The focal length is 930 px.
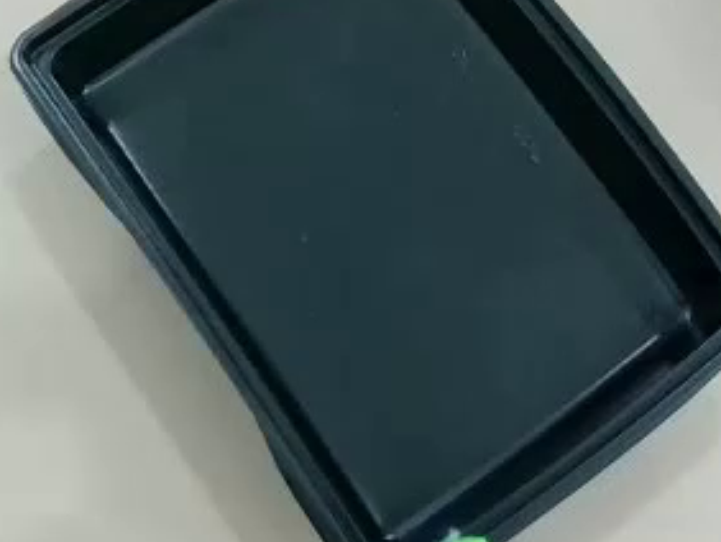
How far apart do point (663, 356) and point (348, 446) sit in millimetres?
96

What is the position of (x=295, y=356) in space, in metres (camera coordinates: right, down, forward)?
(-0.018, 0.024, 0.263)

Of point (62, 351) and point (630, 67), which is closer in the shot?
point (62, 351)

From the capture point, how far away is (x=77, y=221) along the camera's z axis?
267 millimetres

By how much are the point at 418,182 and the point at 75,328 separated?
4.35 inches

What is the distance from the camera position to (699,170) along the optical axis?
0.934 ft

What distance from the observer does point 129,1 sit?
253 millimetres

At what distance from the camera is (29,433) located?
254 millimetres

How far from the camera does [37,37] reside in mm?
245

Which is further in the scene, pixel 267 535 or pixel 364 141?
pixel 364 141

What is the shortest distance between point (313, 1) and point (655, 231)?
0.417ft

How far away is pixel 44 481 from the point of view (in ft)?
0.825

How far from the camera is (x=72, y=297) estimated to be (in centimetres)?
26.2

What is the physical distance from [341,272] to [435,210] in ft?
0.111

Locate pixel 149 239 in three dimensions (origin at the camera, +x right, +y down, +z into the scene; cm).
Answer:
(-5.5, -0.9, 23.8)

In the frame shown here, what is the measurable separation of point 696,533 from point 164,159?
198mm

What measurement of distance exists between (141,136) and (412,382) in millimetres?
109

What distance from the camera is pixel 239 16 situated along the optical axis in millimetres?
282

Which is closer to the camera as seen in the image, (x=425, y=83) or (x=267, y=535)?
(x=267, y=535)

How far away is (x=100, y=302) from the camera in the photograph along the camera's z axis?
26.3 centimetres

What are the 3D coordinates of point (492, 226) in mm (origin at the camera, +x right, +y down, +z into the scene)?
(40, -13, 275)
